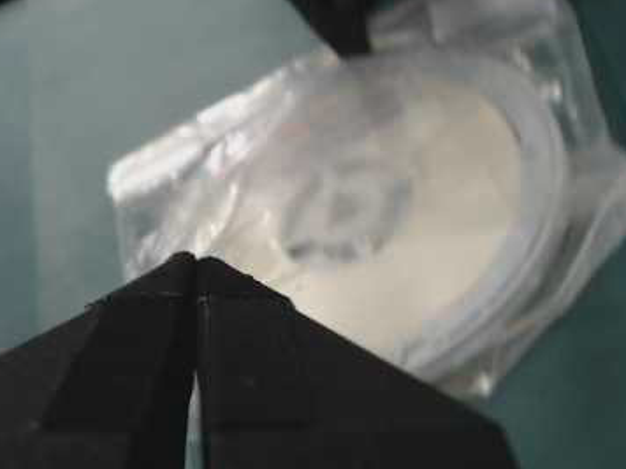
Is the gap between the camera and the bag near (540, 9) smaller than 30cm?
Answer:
No.
